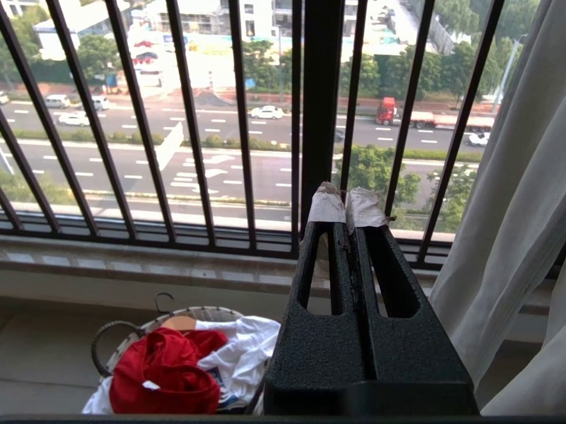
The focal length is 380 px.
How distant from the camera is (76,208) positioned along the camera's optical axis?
4.274 feet

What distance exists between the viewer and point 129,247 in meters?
1.329

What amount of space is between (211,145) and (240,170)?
4.19 inches

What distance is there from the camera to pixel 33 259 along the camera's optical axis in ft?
4.281

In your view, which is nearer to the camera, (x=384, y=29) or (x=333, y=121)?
(x=384, y=29)

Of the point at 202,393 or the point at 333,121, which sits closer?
the point at 202,393

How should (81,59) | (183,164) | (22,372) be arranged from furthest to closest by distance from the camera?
(22,372), (183,164), (81,59)

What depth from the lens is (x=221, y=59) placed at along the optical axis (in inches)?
35.10

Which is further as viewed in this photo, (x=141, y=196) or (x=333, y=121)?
(x=141, y=196)

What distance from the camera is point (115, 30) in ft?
2.871

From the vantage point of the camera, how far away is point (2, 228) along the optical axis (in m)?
1.334

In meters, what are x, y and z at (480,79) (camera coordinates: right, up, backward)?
(0.432, 0.289, -0.810)

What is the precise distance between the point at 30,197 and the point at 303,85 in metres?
0.974

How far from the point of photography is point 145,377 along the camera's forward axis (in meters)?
0.828

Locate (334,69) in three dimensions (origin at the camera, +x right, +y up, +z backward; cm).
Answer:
(11.9, 32.4, -87.3)

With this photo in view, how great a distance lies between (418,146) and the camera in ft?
3.137

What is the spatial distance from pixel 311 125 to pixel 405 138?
236 mm

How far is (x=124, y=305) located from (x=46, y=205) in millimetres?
419

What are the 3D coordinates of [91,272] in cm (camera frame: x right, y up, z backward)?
(-60.4, -19.2, -127.3)

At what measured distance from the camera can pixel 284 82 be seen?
920 millimetres

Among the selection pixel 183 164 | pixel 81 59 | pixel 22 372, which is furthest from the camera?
pixel 22 372

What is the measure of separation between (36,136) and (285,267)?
801 mm

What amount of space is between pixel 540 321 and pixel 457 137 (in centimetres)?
68.2
